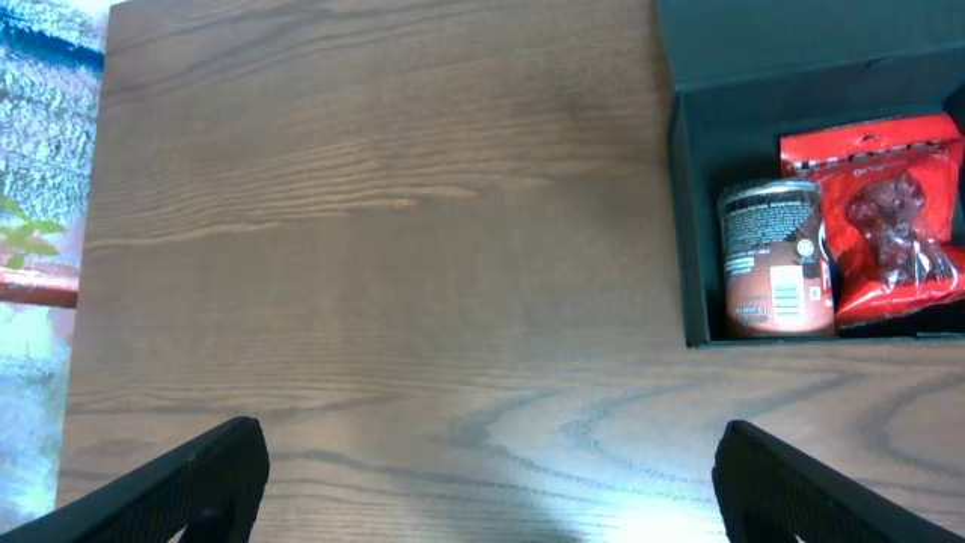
Length of the straight line joining the can located at x=769, y=210 and the red snack bag located at x=882, y=165? Roughly is fine. Tell me briefly. 4 inches
What would a ruler say the can is, lengthwise? Roughly is fine. Tell me briefly. It measures roughly 4 inches.
